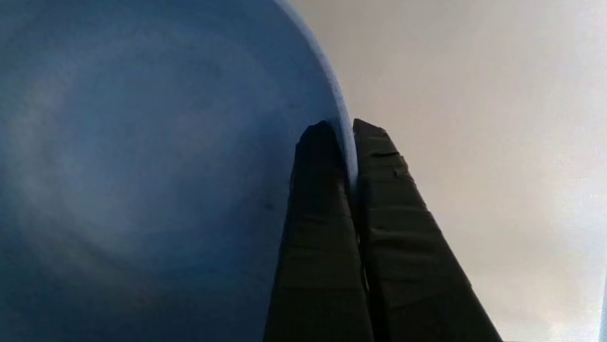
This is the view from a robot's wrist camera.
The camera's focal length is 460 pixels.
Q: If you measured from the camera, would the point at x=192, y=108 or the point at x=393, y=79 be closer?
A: the point at x=192, y=108
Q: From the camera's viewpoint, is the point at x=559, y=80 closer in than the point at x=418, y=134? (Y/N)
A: Y
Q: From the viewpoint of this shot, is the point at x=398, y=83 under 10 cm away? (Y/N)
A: N
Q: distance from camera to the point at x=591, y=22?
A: 20.1 cm
